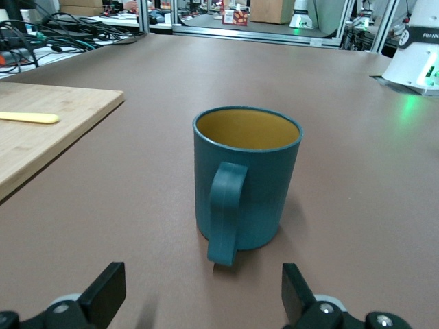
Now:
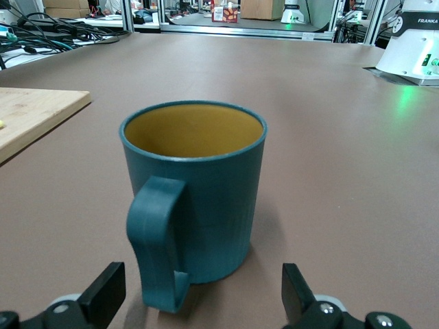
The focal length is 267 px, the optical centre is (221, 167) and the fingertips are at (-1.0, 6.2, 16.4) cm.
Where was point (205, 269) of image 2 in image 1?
[248, 238]
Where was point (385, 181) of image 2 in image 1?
[389, 179]
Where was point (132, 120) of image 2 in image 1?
[199, 119]
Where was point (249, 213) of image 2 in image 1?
[283, 196]
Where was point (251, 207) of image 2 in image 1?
[285, 192]
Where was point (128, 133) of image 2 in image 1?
[199, 128]
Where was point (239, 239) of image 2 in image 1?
[275, 216]
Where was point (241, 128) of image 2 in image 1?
[278, 130]
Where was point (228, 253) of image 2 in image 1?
[266, 226]
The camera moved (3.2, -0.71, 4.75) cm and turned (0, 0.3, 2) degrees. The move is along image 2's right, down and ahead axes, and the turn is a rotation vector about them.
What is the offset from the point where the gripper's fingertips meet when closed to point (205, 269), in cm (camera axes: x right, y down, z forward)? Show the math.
Same point in image 1: (248, 238)
Lens distortion: small
With the camera's turn undone = (248, 238) rotated by (0, -0.3, -2) degrees = (249, 237)
Parallax in x = 249 - 205 = 44 px
Pixels from centre = 249 - 221 = 28 px
Depth = (focal length * move right - pixels from centre * move ahead) / parallax = (267 * 3.2 - 28 * 4.75) / 44 = (854.4 - 133) / 44 = 721.4 / 44 = 16.4 cm
Right of the camera = (x - centre x) * depth / focal length = (205 - 221) * 16.4 / 267 = -1.0 cm
Down from the camera = (y - centre y) * depth / focal length = (269 - 167) * 16.4 / 267 = 6.3 cm
Offset = (right, down, depth) - fingertips = (-1.0, 6.3, 16.4) - (-1.0, 6.2, 16.4) = (0.0, 0.1, 0.0) cm
If I closed now, would that point be between the fingertips? yes
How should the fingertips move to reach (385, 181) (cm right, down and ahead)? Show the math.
Same point in image 1: (389, 179)
Lens distortion: small
With the camera's turn undone = (389, 179) rotated by (0, -0.3, -2) degrees = (387, 173)
Parallax in y = 173 - 181 = -8 px, too small to triangulate
Estimated depth ≈ 27.5 cm
Right of the camera ≈ 17.1 cm
Down from the camera ≈ 1.5 cm
Offset = (right, down, depth) - fingertips = (17.1, 1.5, 27.5) - (-1.0, 6.2, 16.4) = (18.1, -4.7, 11.1) cm
If I closed now, would that point be between the fingertips? no
